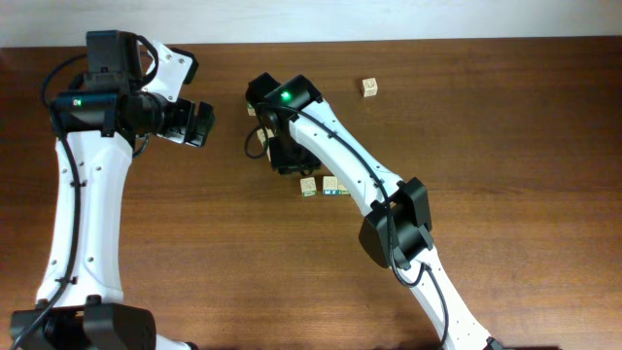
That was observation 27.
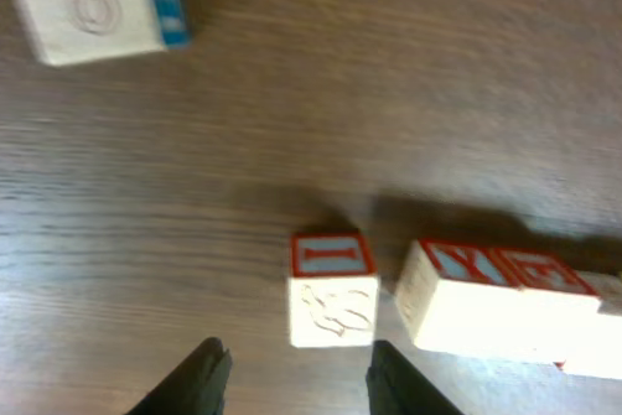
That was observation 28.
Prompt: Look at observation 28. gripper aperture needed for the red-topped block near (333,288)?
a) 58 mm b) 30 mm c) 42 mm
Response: b) 30 mm

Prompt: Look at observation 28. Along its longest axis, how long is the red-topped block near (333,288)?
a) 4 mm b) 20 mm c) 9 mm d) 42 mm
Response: d) 42 mm

